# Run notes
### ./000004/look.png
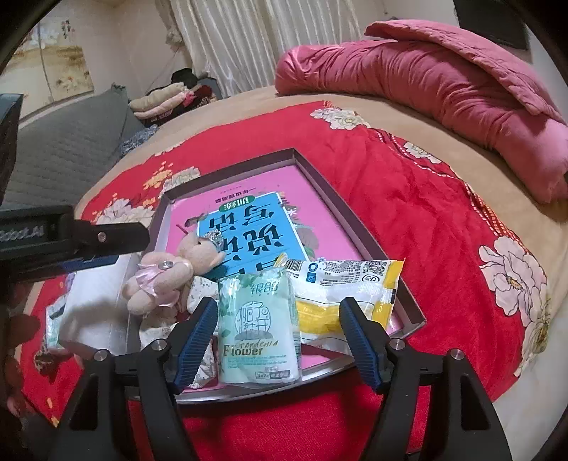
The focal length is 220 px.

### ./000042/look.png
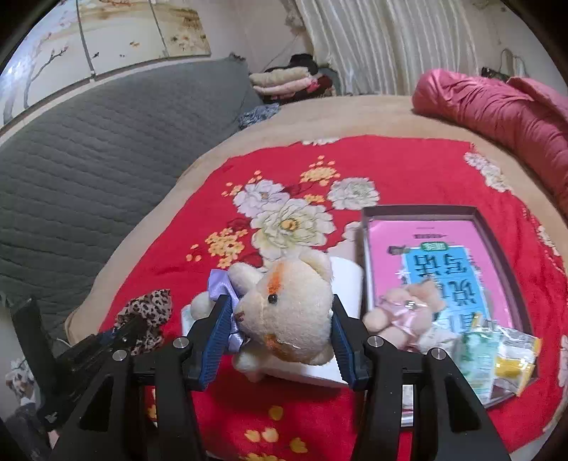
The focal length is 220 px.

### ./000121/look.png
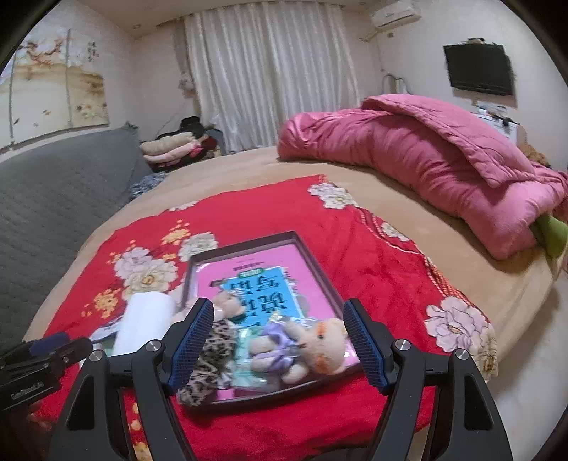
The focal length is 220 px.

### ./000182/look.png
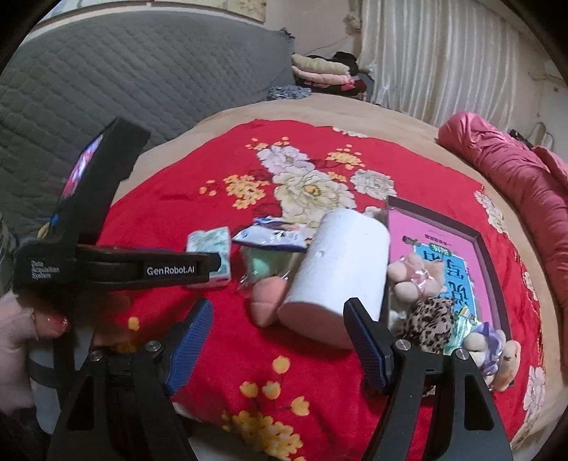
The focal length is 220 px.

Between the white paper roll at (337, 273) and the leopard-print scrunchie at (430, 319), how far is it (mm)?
106 mm

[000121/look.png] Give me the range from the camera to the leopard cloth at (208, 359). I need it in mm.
207 mm

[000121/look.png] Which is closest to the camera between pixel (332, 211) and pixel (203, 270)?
pixel (203, 270)

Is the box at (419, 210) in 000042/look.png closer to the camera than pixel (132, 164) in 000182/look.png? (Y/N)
N

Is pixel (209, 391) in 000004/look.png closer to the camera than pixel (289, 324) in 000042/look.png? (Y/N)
N

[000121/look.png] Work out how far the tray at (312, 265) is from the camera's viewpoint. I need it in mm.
381 mm

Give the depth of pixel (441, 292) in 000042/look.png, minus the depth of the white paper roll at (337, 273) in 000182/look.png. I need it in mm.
43 mm

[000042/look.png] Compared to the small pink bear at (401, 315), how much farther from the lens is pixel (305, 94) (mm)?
1357 mm

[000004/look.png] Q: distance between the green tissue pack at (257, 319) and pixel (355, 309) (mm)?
60 mm

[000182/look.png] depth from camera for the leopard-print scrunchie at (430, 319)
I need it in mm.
163 mm

